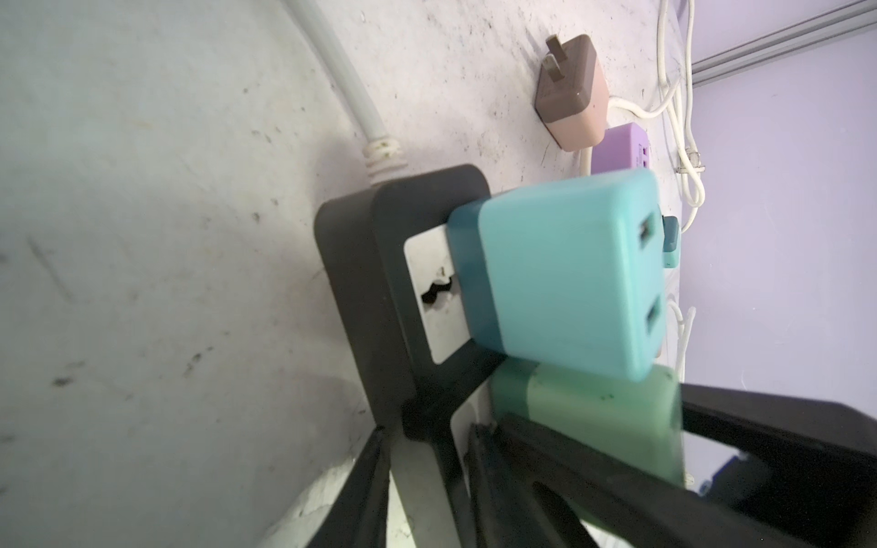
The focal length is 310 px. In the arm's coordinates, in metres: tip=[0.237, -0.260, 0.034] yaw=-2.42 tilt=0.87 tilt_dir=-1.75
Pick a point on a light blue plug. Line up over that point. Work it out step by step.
Light blue plug: pixel (558, 248)
Where the gripper would land: (429, 448)
Gap right in the picture ≈ -0.001 m
Gap up in the picture ≈ 0.054 m
Picture right, in the arm's axes = (cos(yaw), sin(yaw)) = (cos(-2.42), sin(-2.42)) = (-0.751, -0.661)
Picture up, in the arm's axes = (-sin(yaw), cos(yaw)) = (0.661, -0.751)
Move = gap right × picture right + gap up × picture up = -0.001 × (-0.751, -0.661) + 0.054 × (0.661, -0.751) = (0.036, -0.040) m
Goal = tip + move = (0.237, -0.260) + (0.036, -0.040) = (0.273, -0.300) m
Distance to move = √(0.036² + (-0.040)²) = 0.054 m
Already lined up (within 0.02 m)? 0.054 ≥ 0.02, so no
